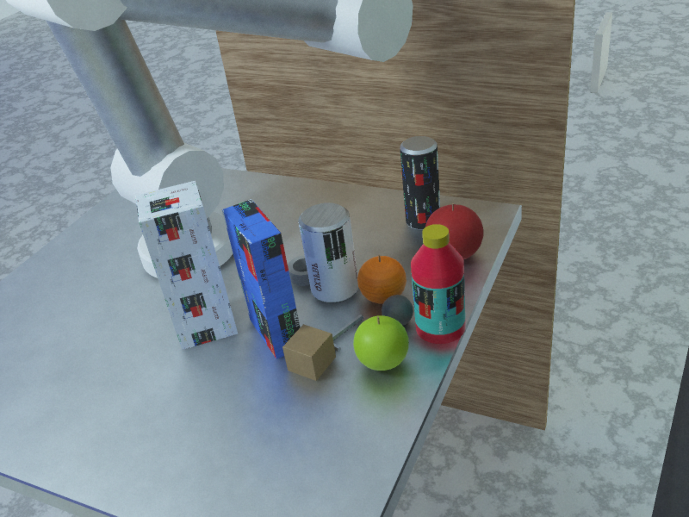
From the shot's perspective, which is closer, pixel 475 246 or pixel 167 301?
pixel 167 301

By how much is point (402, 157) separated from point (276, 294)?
306 mm

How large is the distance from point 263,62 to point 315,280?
73.2 centimetres

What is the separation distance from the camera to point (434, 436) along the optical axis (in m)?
1.840

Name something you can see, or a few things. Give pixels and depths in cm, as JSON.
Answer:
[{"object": "hex key", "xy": [345, 329], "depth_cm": 91.6}, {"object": "bottle", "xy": [438, 288], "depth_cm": 83.0}, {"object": "can", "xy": [419, 179], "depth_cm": 102.8}, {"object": "box", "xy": [263, 274], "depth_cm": 81.9}]

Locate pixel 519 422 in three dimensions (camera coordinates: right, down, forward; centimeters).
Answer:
(44.6, 41.7, 183.6)

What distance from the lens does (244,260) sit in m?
0.849

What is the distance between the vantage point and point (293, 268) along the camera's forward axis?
3.317 feet

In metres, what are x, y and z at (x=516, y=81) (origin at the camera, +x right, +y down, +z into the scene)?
(0.313, -0.323, 1.316)

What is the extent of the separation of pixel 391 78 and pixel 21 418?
0.913 meters

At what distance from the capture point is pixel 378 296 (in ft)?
3.038

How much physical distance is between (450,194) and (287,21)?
2.294 ft

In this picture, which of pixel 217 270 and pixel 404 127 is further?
pixel 404 127

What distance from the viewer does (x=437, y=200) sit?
3.477 feet

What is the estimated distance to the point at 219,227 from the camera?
3.585 feet

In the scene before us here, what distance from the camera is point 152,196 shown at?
858 mm

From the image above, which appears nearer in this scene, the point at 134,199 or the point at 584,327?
the point at 134,199

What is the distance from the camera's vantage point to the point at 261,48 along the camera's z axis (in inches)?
59.15
